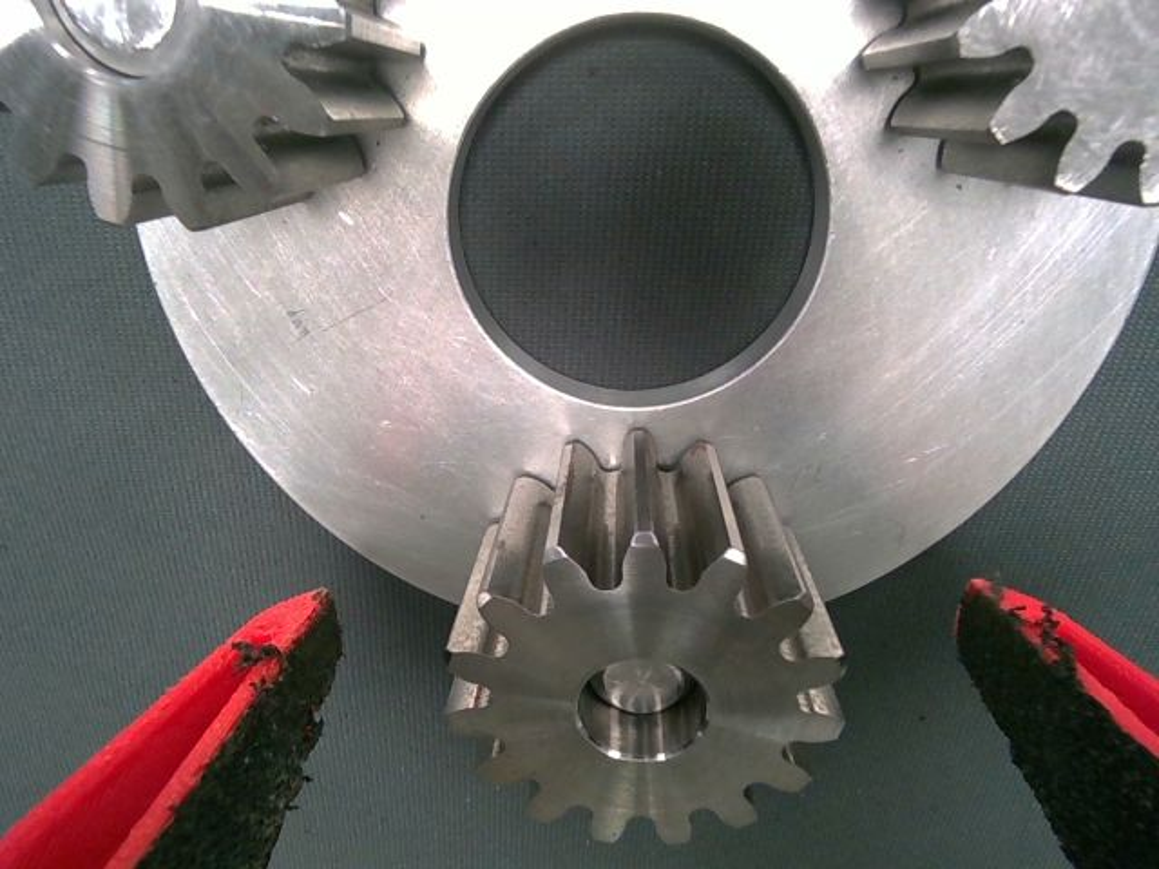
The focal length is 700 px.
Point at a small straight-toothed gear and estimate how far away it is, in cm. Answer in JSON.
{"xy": [645, 650], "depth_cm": 8.3}
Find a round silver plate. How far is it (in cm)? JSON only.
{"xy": [967, 306], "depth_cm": 9.4}
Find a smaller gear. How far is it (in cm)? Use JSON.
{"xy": [1036, 89], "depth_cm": 6.2}
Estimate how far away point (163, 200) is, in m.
0.07
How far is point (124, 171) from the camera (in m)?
0.06
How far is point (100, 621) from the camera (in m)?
0.13
